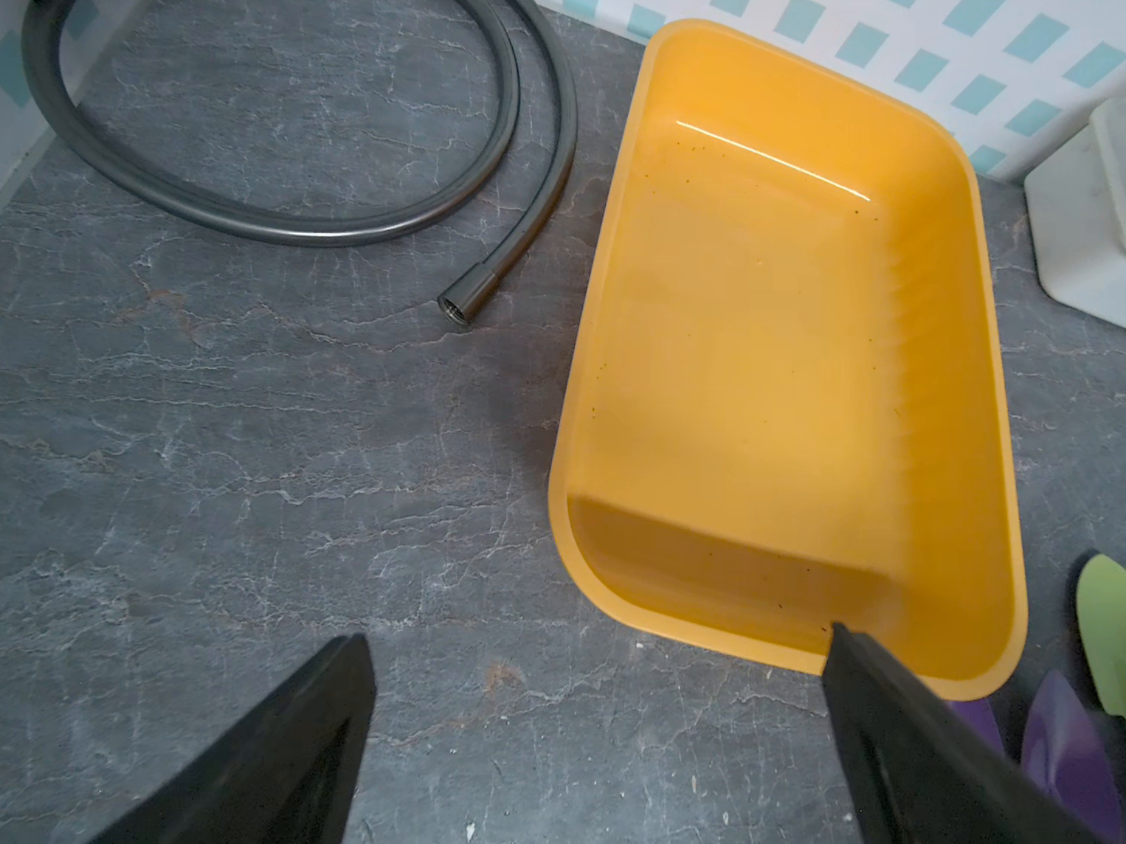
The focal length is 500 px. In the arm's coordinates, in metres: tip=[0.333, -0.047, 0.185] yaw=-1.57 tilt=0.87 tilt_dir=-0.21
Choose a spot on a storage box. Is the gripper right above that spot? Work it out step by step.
Storage box: pixel (781, 357)
Where the gripper would land: (509, 625)
Offset right in the image ≈ 0.175 m
Offset up in the image ≈ 0.156 m
Image right, in the arm's axes = (cos(yaw), sin(yaw)) = (cos(-1.57), sin(-1.57)) = (0.001, -1.000)
Image up, in the arm's axes = (-sin(yaw), cos(yaw)) = (1.000, 0.001)
Move = offset right × image right + offset up × image up = 0.175 × (0.001, -1.000) + 0.156 × (1.000, 0.001) = (0.156, -0.175) m
Goal = tip + move = (0.333, -0.047) + (0.156, -0.175) = (0.489, -0.222) m
Length of the move = √(0.156² + (-0.175)²) = 0.234 m
Lined up (within 0.02 m)? 0.234 ≥ 0.02, so no
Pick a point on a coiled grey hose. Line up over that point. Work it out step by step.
Coiled grey hose: pixel (305, 111)
Where the gripper would land: (509, 625)
Offset right in the image ≈ -0.147 m
Offset up in the image ≈ 0.282 m
Image right, in the arm's axes = (cos(yaw), sin(yaw)) = (cos(-1.57), sin(-1.57)) = (0.001, -1.000)
Image up, in the arm's axes = (-sin(yaw), cos(yaw)) = (1.000, 0.001)
Move = offset right × image right + offset up × image up = -0.147 × (0.001, -1.000) + 0.282 × (1.000, 0.001) = (0.282, 0.147) m
Goal = tip + move = (0.333, -0.047) + (0.282, 0.147) = (0.615, 0.100) m
Length of the move = √(0.282² + 0.147²) = 0.318 m
Lined up to begin with (within 0.02 m)? 0.318 ≥ 0.02, so no
